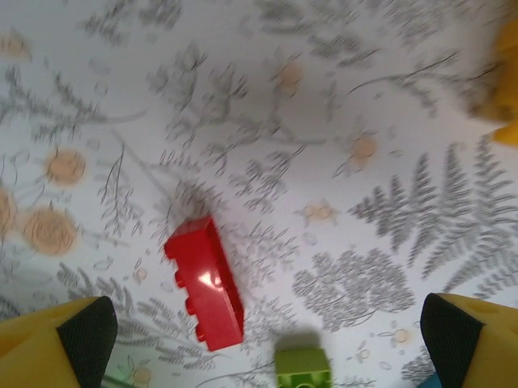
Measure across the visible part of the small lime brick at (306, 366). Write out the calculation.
Real size ≈ 3.1 cm
Edges: (275, 366), (329, 366)
Size in pixels = 329 - 275 = 54 px
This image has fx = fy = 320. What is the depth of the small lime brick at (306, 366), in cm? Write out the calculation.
Distance from the camera = focal length * real size / size in pixels = 320 * 3.1 / 54 = 18.4 cm
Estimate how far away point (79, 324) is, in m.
0.08
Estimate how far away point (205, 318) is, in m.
0.16
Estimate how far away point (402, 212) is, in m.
0.19
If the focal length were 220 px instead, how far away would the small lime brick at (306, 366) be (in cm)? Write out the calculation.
Distance from the camera = focal length * real size / size in pixels = 220 * 3.1 / 54 = 12.6 cm
